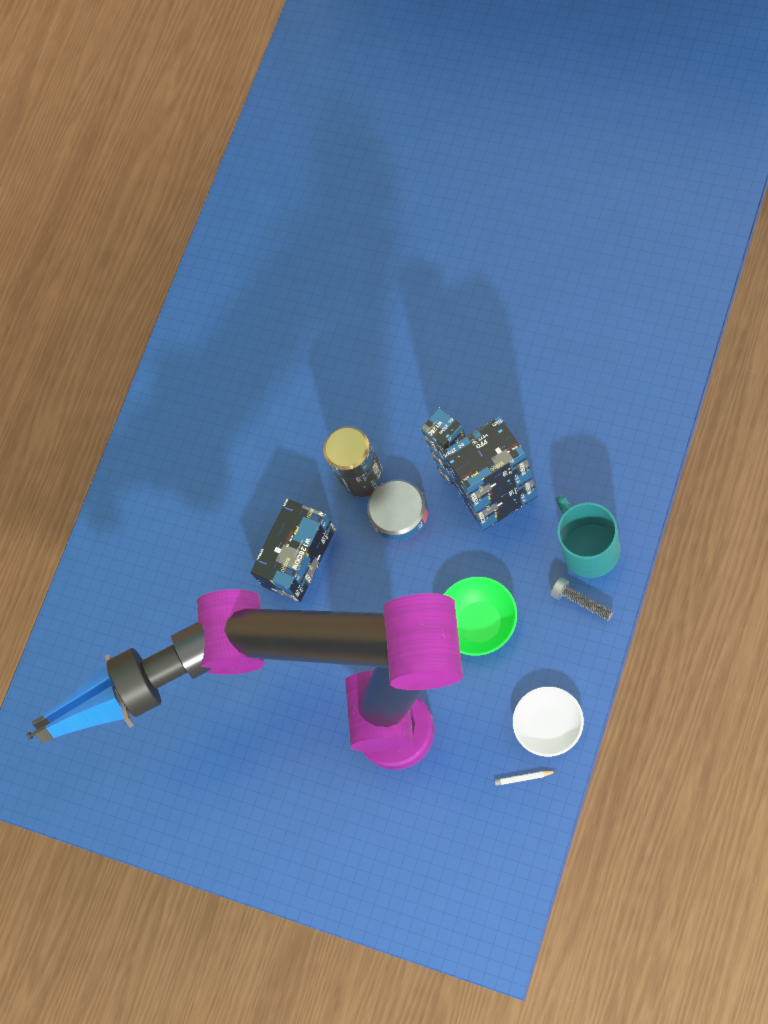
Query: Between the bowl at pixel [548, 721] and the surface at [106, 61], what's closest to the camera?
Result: The bowl at pixel [548, 721]
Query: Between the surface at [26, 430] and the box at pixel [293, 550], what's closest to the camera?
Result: The box at pixel [293, 550]
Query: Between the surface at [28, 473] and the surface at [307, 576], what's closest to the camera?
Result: The surface at [307, 576]
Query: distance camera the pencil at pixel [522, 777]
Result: Approx. 7.2 feet
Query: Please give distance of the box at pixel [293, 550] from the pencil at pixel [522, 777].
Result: Approx. 1.5 feet
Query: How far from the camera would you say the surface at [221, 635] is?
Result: Approx. 6.7 feet
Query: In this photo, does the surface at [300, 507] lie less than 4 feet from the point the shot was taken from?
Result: No
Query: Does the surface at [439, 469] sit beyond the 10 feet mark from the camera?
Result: No
